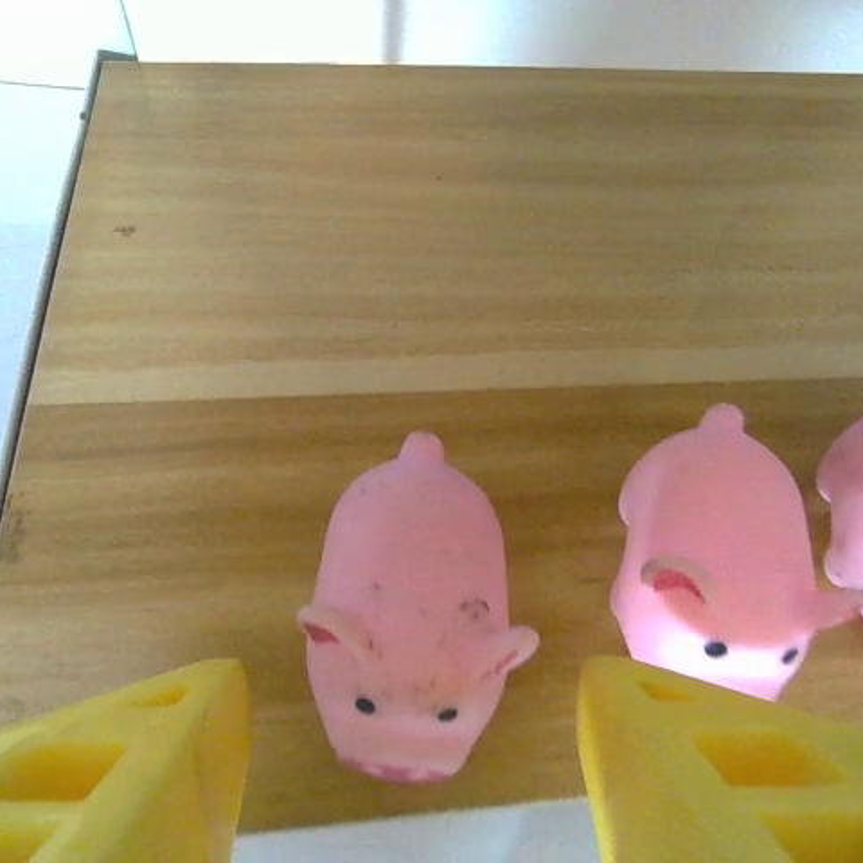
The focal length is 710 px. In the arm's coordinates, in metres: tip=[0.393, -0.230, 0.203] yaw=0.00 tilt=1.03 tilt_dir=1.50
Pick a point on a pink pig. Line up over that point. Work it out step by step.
Pink pig: at (414, 646)
Going straight down, the gripper lands at: (412, 696)
Gap right in the image ≈ 0.000 m
Gap up in the image ≈ 0.007 m
Image right, in the arm's axes = (cos(yaw), sin(yaw)) = (cos(0.00), sin(0.00)) = (1.000, 0.000)
Image up, in the arm's axes = (-sin(yaw), cos(yaw)) = (0.000, 1.000)
Move = gap right × image right + gap up × image up = 0.000 × (1.000, 0.000) + 0.007 × (0.000, 1.000) = (0.000, 0.007) m
Goal = tip + move = (0.393, -0.230) + (0.000, 0.007) = (0.393, -0.223) m
Length of the move = √(0.000² + 0.007²) = 0.007 m
Lined up before the move (within 0.02 m)? 0.007 < 0.02, so yes
